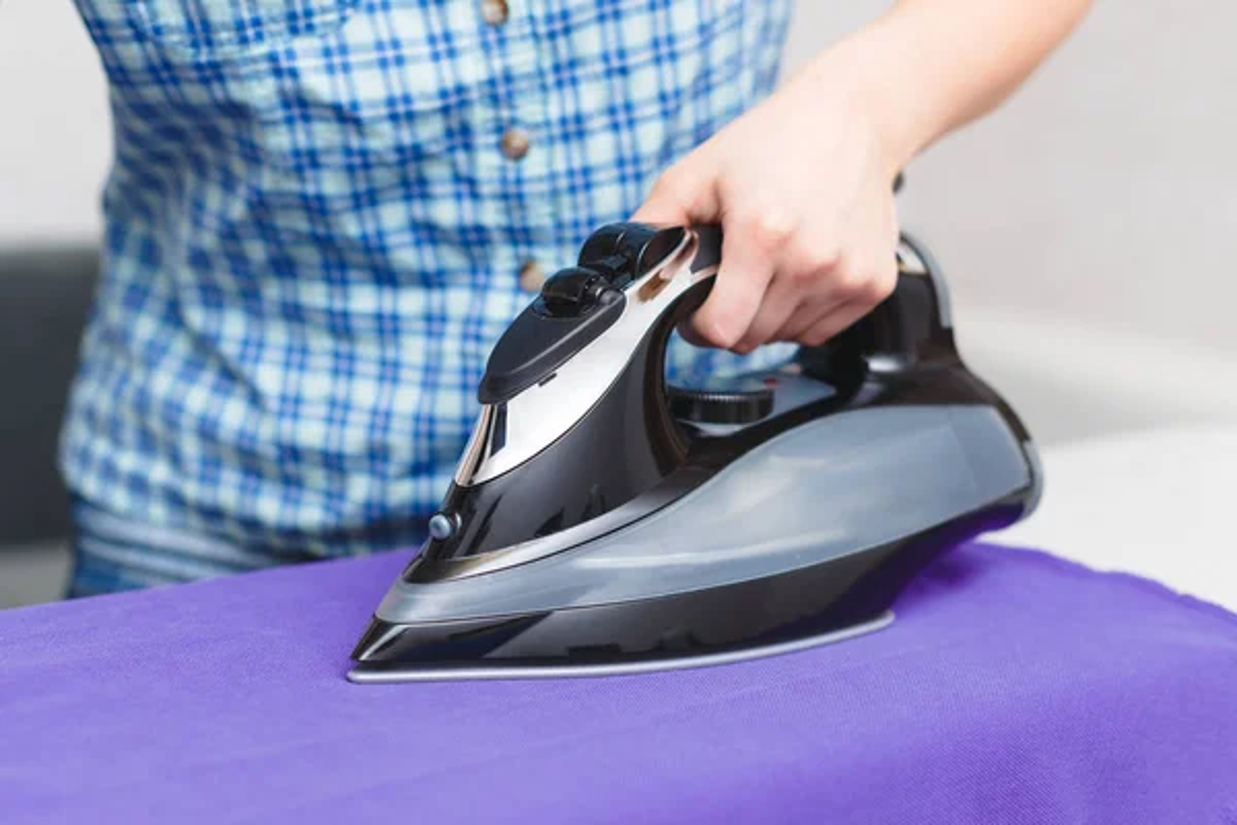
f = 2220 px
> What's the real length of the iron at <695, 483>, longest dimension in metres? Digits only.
0.270
